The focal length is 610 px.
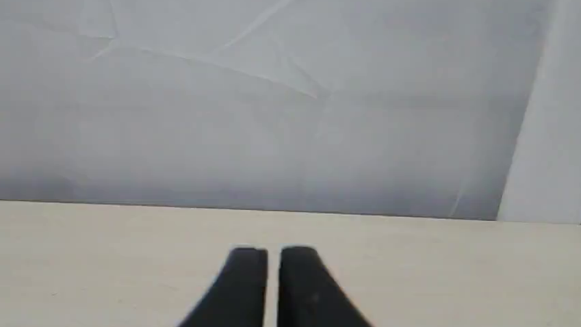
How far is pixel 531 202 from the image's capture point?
2.420ft

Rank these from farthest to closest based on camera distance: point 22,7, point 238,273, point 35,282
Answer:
point 22,7
point 35,282
point 238,273

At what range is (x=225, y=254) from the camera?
607mm

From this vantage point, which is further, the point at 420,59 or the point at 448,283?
the point at 420,59

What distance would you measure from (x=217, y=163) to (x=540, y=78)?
0.379 meters

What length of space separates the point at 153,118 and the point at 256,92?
0.410 feet

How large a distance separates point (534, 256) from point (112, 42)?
508 mm

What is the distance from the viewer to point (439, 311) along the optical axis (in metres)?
0.537

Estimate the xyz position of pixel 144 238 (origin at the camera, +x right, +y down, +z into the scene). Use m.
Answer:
(-0.151, 0.077, 0.627)

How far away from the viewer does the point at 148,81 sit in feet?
2.280

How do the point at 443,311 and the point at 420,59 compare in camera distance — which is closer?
the point at 443,311

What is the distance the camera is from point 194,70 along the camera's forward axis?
2.276 ft

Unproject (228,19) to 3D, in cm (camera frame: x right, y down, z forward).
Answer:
(-6.9, -16.0, 67.6)

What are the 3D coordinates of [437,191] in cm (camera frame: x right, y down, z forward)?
(17.9, 3.4, 75.5)

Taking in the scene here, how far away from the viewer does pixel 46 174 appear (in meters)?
0.728

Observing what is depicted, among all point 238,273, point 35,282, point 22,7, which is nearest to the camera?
point 238,273

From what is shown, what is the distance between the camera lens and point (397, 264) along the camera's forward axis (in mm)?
614

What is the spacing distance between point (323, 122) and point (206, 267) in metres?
0.238

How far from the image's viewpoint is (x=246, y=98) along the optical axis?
2.324ft

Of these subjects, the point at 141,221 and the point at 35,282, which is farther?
the point at 141,221

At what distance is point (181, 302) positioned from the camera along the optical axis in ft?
1.711

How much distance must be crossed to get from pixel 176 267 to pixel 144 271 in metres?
0.030

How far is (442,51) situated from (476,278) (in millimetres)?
256
